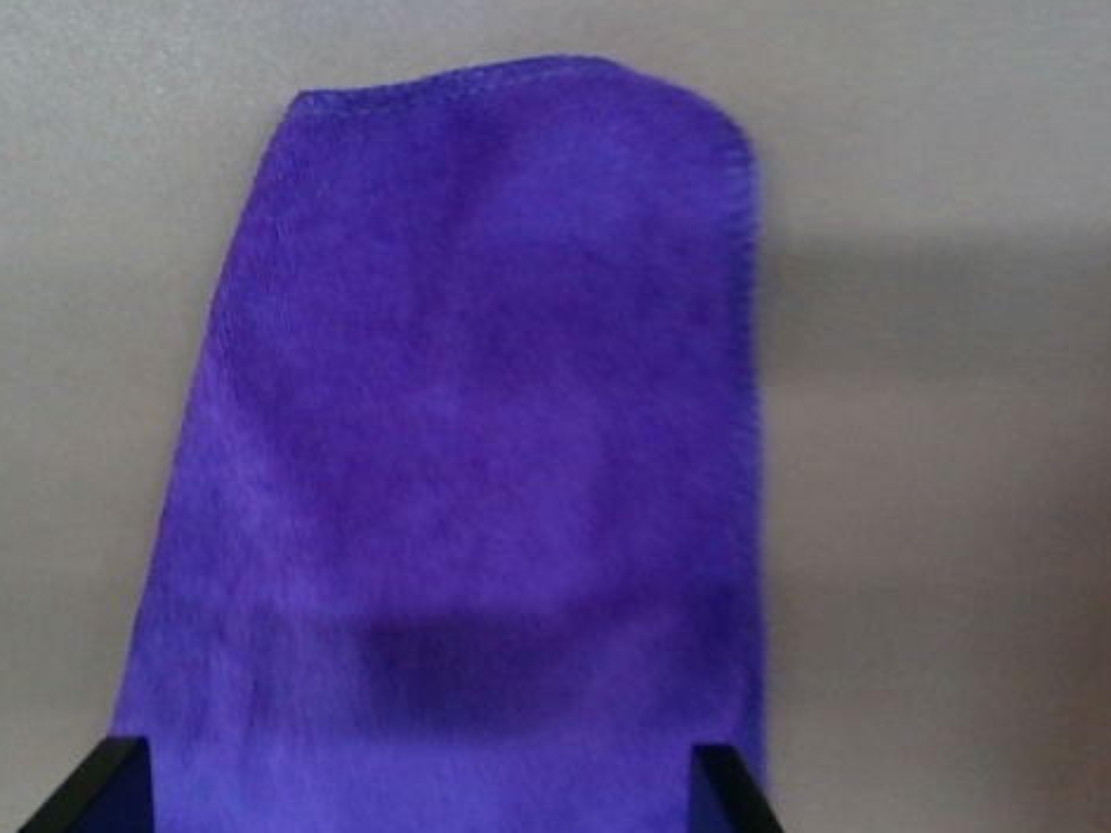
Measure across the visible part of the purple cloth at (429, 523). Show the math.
Real size: about 14.3 cm
Edge pixels: (161, 523), (755, 523)
Apparent size = 755 - 161 = 594 px
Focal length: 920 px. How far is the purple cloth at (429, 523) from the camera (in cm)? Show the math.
Depth = focal length * real size / apparent size = 920 * 14.3 / 594 = 22.1 cm
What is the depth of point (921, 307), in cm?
20.1
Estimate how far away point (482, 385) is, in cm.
20.5
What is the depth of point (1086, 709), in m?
0.23
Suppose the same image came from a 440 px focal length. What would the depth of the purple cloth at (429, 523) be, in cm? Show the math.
Depth = focal length * real size / apparent size = 440 * 14.3 / 594 = 10.6 cm
